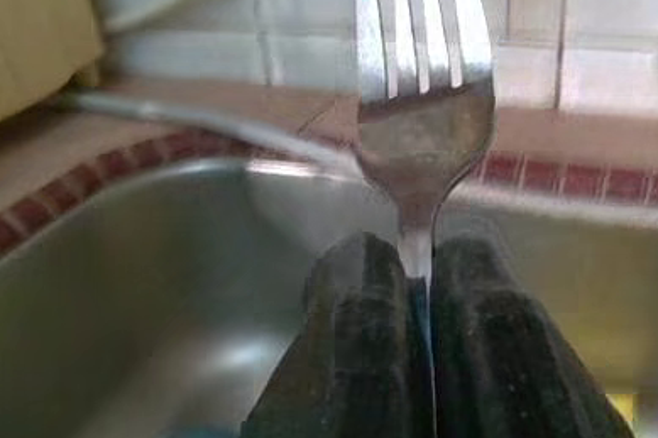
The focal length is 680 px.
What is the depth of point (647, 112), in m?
0.364
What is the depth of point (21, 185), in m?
0.364
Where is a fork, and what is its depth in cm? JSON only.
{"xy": [423, 114], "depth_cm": 12.2}
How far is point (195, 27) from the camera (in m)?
0.459
